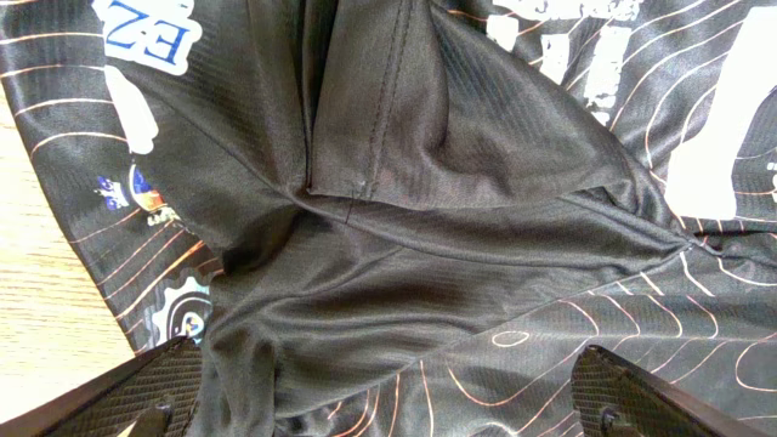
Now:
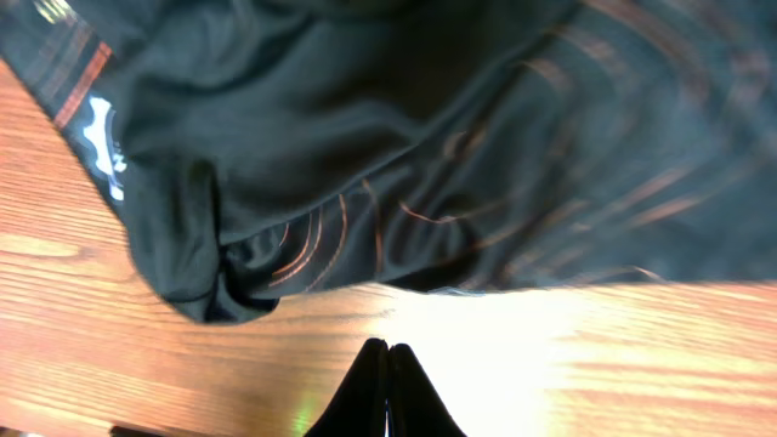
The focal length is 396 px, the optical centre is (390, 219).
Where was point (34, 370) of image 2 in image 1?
out of view
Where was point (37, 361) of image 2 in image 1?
out of view
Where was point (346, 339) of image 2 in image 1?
out of view
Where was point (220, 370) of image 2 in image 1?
out of view
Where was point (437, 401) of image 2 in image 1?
on the gripper
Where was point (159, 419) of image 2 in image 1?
out of view
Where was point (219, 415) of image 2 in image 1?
out of view
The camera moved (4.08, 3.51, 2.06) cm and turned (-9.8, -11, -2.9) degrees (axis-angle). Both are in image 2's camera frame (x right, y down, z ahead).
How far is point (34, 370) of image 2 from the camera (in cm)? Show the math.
Match in image 1: out of view, so can't triangulate
Depth ≈ 29.8 cm
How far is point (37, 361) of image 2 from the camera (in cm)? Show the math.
Match in image 1: out of view, so can't triangulate
Depth ≈ 28.8 cm
